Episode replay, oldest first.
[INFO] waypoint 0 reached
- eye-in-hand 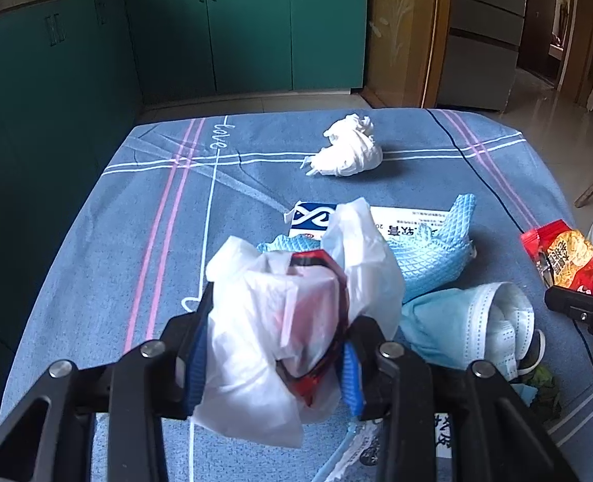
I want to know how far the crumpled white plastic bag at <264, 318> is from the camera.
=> 9.3 cm
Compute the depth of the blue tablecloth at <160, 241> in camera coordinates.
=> 23.2 cm
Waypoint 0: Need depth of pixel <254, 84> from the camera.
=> 154.7 cm
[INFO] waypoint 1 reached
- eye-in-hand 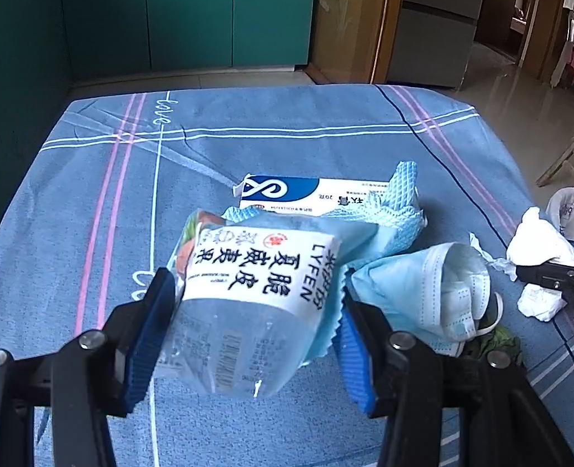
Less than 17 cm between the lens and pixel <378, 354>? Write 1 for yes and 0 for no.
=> 1
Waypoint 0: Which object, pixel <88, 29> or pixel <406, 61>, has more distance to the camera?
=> Pixel <406, 61>
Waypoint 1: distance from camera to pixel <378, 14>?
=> 103.5 cm
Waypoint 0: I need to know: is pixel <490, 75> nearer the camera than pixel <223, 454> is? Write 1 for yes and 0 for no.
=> 0
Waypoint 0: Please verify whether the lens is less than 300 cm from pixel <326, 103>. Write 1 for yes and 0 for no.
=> 1
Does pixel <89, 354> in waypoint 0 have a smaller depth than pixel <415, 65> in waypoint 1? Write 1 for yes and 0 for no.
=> 1
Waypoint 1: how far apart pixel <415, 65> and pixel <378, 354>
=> 202.0 cm
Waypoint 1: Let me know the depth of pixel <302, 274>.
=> 10.2 cm
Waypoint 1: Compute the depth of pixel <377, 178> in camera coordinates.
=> 30.3 cm
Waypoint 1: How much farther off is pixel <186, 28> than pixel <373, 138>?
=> 102.0 cm
